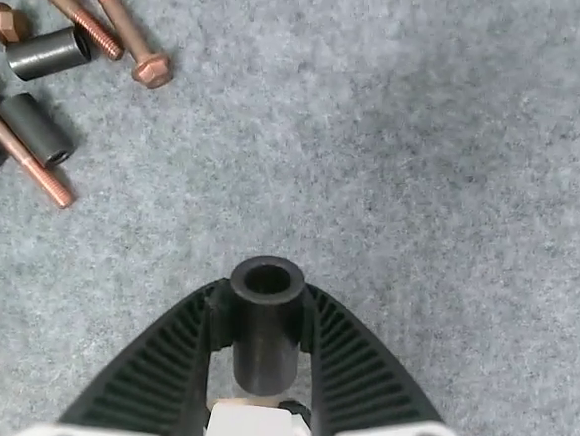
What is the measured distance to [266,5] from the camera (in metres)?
0.236

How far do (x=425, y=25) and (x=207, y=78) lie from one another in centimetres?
11.9

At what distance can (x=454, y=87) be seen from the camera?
0.800ft

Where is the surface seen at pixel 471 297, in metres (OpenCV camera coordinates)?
(0.102, 0.045, 0.254)

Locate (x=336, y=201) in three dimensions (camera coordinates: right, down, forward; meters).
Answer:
(0.026, -0.009, 0.246)

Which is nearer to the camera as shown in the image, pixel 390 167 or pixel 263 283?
pixel 263 283

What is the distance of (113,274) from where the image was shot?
24.4 cm

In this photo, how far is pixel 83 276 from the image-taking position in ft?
0.800

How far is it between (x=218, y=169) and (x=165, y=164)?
0.092 feet

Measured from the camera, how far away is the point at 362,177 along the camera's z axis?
9.67 inches

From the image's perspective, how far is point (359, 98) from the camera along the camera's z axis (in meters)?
0.242

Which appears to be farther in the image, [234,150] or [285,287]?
[234,150]

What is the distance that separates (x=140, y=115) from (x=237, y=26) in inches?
2.70

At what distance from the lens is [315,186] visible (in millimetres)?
245

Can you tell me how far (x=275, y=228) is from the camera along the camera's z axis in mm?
246

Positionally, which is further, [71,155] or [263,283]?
[71,155]

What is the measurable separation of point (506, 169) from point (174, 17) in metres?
0.196

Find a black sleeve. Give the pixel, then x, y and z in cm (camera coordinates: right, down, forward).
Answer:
[264, 356], at (-0.7, 3.8, 12.5)
